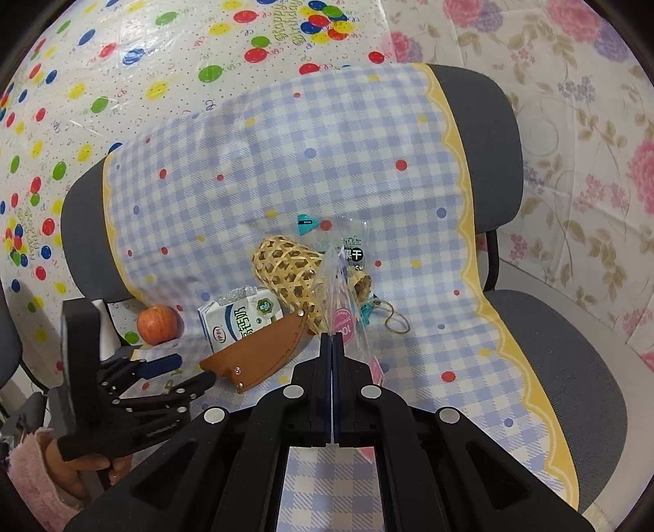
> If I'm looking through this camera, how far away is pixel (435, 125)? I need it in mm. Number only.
272
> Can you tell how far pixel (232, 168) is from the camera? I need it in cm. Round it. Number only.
30
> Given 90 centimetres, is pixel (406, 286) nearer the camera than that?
Yes
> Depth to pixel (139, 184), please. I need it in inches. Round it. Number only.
11
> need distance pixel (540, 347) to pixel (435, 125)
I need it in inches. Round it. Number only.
12
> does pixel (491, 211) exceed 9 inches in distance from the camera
Yes
